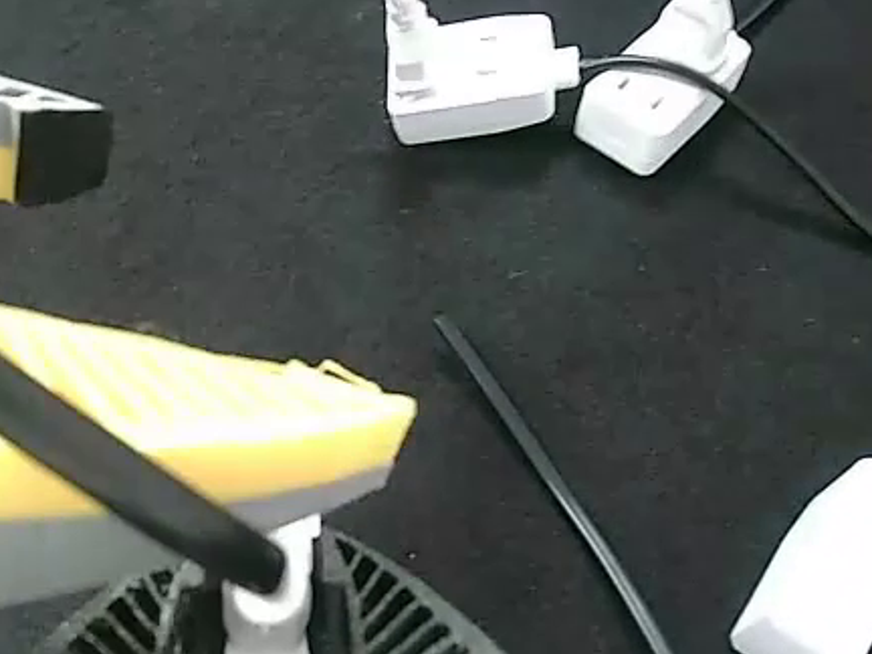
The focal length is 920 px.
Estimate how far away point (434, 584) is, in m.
0.241
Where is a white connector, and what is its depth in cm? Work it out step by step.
Pixel: (485, 75)
Edge pixels: (388, 55), (576, 48)
Apparent span = sqrt((576 - 388)**2 + (55 - 48)**2) = 188 px
Real span ~ 5.6 cm
Distance from the camera = focal length * real span / apparent span = 920 * 5.6 / 188 = 27.4 cm
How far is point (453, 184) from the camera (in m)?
0.286
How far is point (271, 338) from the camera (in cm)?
27.3
